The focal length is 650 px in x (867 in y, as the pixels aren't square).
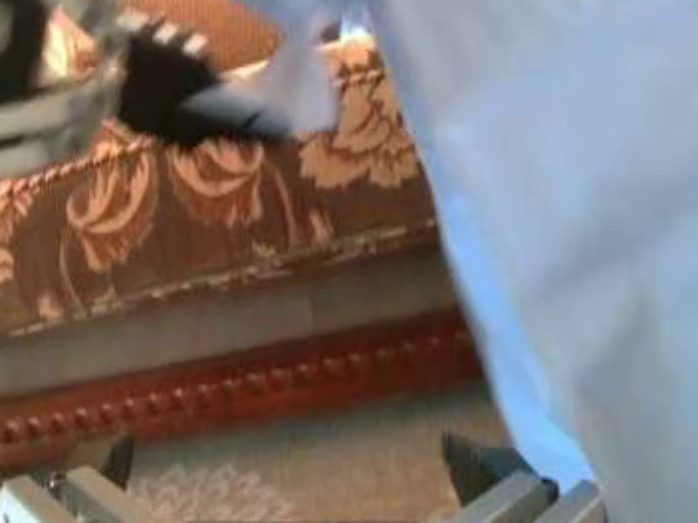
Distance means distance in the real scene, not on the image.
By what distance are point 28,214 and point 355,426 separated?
0.57 m

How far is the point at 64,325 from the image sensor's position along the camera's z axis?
93.9 cm

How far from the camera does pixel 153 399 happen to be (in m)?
0.97

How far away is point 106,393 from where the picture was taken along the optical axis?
96.4cm

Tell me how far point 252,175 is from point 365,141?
154 millimetres

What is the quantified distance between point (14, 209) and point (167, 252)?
0.22m

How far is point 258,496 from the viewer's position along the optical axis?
0.96 meters

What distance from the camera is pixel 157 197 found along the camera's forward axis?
0.85 metres

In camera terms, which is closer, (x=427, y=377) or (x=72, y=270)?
(x=72, y=270)

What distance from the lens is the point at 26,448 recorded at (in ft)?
3.15

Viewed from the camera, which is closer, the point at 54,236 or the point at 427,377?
the point at 54,236

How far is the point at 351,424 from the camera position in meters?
1.09

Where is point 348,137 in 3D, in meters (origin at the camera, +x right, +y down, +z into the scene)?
(-0.004, -0.123, 0.860)

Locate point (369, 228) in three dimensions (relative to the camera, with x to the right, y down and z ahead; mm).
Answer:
(24, -33, 873)

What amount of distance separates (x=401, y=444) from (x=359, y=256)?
264 millimetres

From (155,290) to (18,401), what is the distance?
300 millimetres

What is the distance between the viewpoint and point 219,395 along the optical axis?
38.31 inches

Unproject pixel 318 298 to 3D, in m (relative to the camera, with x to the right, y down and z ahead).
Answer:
(-0.049, 0.041, 0.973)

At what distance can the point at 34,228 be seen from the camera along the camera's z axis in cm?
84.4

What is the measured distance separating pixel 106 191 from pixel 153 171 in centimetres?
7.1
